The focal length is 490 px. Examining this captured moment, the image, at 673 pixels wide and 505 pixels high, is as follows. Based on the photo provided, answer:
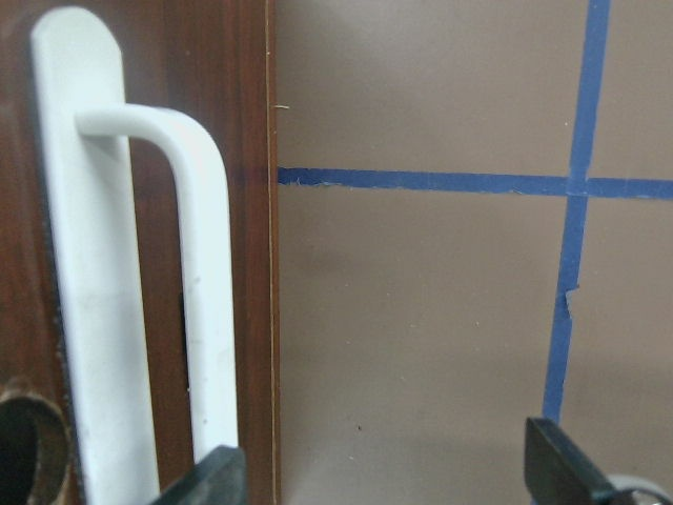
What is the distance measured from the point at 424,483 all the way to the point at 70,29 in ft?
0.962

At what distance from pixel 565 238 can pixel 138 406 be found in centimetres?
21.5

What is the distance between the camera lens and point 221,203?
117mm

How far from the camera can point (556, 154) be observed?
247 millimetres

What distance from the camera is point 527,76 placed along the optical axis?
0.795ft

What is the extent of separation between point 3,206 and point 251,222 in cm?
14.8

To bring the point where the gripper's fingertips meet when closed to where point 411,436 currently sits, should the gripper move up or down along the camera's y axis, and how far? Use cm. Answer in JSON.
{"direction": "down", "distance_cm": 5.3}

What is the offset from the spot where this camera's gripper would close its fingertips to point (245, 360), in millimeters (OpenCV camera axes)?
(-60, -4, 87)

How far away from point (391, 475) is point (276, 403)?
0.085m

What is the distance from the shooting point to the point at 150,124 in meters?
0.110

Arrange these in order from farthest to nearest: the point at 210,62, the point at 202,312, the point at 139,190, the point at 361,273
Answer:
the point at 361,273
the point at 210,62
the point at 139,190
the point at 202,312

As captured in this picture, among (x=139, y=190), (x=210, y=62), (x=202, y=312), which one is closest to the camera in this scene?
(x=202, y=312)

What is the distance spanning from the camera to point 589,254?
0.831 ft

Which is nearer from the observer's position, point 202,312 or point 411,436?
point 202,312

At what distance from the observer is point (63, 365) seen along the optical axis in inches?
4.66

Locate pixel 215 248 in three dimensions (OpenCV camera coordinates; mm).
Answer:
(-31, 0, 116)

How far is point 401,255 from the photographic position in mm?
273

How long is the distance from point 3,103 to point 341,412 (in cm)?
25.0

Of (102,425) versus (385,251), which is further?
(385,251)

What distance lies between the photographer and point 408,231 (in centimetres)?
27.0

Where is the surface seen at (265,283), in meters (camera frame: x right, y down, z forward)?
(-0.043, 0.019, 0.269)

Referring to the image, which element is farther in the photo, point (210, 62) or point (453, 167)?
point (453, 167)

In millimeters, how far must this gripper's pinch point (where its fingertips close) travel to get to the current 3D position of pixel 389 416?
142

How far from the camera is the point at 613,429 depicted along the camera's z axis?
0.883 feet

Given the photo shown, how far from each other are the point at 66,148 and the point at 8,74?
0.018m

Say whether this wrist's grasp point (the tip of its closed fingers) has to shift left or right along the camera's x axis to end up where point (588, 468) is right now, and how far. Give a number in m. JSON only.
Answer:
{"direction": "right", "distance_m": 0.047}

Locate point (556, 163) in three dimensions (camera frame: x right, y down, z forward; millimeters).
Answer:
(109, -44, 248)
